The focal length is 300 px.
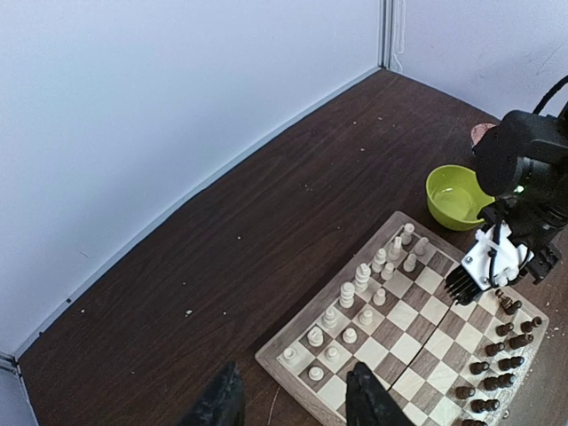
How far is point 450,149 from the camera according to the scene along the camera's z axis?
521 millimetres

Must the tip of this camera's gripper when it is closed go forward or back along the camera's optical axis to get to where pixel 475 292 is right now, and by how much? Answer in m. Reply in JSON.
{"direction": "forward", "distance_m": 0.139}

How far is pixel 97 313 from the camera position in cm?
40.6

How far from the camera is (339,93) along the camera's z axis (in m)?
0.667

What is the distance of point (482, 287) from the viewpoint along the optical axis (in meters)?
0.228

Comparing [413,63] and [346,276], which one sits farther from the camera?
[413,63]

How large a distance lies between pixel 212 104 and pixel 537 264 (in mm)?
523

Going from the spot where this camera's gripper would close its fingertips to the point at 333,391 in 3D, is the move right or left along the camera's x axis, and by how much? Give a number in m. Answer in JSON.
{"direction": "right", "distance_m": 0.045}

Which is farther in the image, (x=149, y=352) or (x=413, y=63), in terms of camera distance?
(x=413, y=63)

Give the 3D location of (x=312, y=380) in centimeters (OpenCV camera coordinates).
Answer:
(2.3, 18.0, 30.7)

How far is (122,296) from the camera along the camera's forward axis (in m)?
0.421

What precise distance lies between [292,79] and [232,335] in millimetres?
501

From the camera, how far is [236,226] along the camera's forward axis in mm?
474

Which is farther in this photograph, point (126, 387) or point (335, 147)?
point (335, 147)

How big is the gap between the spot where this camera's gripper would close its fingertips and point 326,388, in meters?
0.249

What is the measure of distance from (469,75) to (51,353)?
3.573ft

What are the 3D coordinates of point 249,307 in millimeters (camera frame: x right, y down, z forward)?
(-58, 117, 394)

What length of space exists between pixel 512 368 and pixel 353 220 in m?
0.315

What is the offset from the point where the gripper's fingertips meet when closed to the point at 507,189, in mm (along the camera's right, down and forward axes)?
(156, -76, 87)

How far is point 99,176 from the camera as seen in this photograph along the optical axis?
39.4 cm

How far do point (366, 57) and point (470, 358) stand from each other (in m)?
0.740

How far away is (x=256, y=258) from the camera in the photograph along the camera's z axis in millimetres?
436

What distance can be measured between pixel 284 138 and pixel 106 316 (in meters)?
0.468

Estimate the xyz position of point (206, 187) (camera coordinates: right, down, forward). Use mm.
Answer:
(-159, -62, 534)

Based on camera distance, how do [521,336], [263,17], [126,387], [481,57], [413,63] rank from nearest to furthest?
1. [521,336]
2. [126,387]
3. [263,17]
4. [481,57]
5. [413,63]

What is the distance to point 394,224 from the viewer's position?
41.3 cm

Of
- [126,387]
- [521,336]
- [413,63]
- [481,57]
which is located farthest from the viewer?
[413,63]
